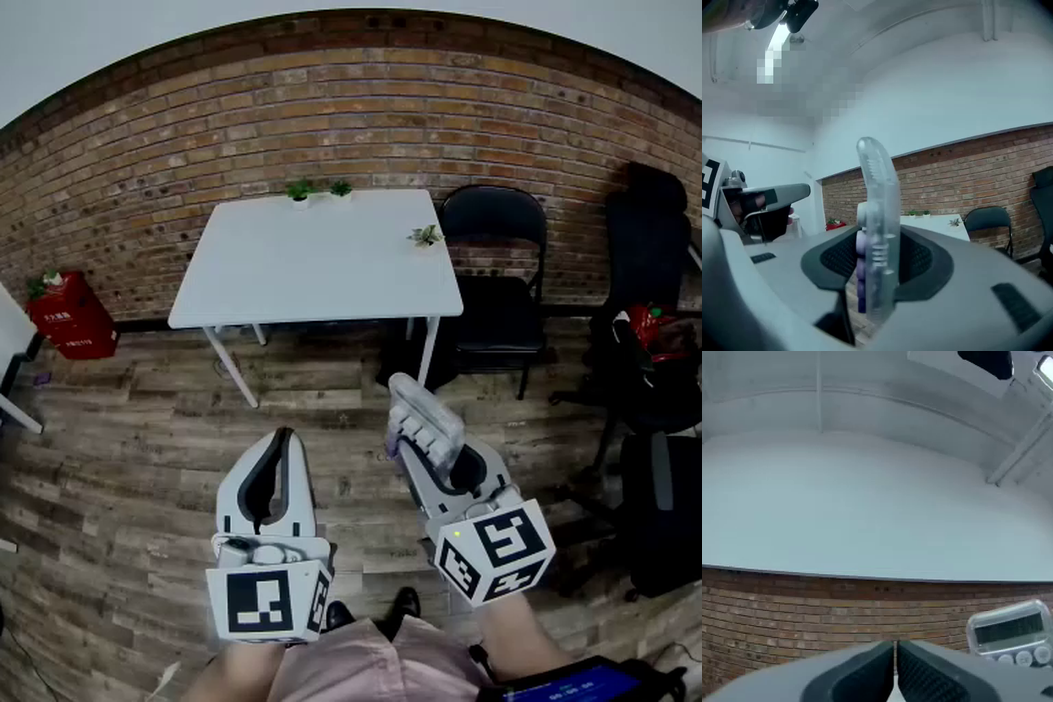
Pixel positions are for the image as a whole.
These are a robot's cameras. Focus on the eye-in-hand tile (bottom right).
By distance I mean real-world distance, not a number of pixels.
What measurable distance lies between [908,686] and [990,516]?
1.930 meters

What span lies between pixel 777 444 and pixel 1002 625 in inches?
82.95

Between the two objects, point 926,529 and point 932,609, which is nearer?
point 932,609

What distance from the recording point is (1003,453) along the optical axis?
185.9 cm

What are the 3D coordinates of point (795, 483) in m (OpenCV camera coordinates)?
(-0.674, -0.371, 1.321)

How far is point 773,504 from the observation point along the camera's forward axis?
118.9 cm

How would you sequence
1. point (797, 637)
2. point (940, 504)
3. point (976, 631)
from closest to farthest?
point (976, 631)
point (797, 637)
point (940, 504)

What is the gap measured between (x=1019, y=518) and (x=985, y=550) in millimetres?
994

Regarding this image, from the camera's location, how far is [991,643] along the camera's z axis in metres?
0.121

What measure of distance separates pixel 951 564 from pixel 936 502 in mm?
603

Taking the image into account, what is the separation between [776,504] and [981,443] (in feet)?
7.678

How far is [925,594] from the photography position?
1133mm

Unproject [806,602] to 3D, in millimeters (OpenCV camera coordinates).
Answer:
(-490, 494, 981)

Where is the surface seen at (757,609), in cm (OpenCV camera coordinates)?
(-83.7, 52.1, 89.8)

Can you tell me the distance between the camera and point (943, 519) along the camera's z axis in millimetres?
1380

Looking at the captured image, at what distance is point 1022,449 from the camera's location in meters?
1.491

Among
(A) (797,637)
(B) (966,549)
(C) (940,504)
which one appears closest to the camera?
(A) (797,637)

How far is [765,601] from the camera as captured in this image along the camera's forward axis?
0.936m

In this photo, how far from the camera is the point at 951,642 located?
0.947 m

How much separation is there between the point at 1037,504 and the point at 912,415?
2382 mm

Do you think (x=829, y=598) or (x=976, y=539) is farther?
(x=976, y=539)

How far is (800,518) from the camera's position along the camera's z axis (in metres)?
1.156

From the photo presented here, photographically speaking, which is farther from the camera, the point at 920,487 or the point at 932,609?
the point at 920,487
